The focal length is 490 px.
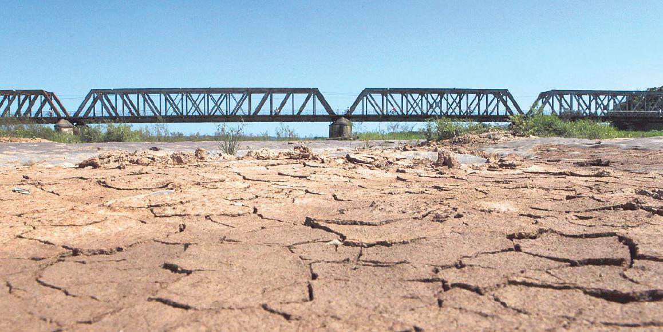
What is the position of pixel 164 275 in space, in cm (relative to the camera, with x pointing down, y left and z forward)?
(46, 71, 207)

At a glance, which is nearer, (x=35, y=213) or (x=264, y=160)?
(x=35, y=213)

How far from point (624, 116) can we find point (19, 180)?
24.9 m

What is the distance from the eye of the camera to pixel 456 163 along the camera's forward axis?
19.8ft

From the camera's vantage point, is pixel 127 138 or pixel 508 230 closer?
pixel 508 230

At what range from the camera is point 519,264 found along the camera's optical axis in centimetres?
216

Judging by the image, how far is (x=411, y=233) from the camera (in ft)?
8.83

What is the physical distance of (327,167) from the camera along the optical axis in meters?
5.65

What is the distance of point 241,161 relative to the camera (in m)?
6.12

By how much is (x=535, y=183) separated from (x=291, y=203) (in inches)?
91.8

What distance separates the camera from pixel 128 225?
116 inches

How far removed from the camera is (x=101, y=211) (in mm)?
3266

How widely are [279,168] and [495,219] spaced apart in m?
3.03

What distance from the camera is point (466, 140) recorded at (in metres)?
9.66

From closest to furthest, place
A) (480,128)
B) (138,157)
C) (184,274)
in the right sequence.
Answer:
(184,274) → (138,157) → (480,128)

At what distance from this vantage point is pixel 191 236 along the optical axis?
2.71 m

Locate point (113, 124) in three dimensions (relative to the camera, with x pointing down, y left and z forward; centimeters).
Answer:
(-116, 612, 1373)

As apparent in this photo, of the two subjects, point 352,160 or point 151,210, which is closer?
point 151,210

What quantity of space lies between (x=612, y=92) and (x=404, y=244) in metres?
26.3

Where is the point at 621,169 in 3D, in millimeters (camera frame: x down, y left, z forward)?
(38, -3167, 5340)

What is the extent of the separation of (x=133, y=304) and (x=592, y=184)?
3.94 m

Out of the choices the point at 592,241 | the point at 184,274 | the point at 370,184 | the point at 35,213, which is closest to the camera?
the point at 184,274

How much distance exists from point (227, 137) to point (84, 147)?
2.30m
